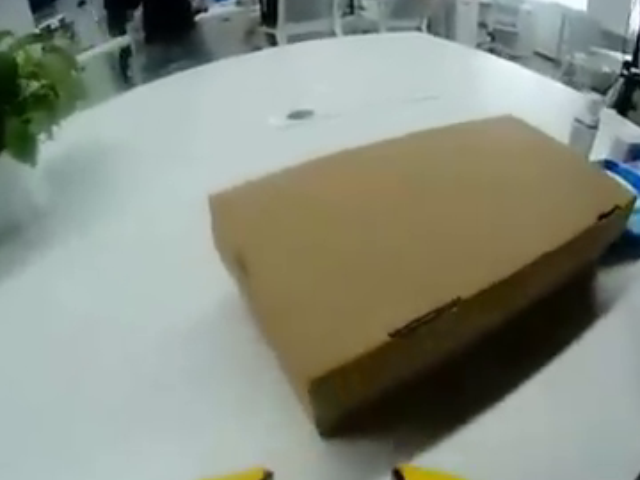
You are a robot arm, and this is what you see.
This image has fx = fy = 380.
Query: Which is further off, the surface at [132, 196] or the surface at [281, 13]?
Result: surface at [281, 13]
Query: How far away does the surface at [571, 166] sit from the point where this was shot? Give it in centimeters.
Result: 25.8
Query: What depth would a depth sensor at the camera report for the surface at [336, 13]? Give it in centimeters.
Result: 243.4
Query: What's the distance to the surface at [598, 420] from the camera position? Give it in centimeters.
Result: 18.7
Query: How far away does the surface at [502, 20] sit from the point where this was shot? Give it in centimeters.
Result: 375.9
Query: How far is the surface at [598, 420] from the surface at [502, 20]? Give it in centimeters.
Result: 508.3
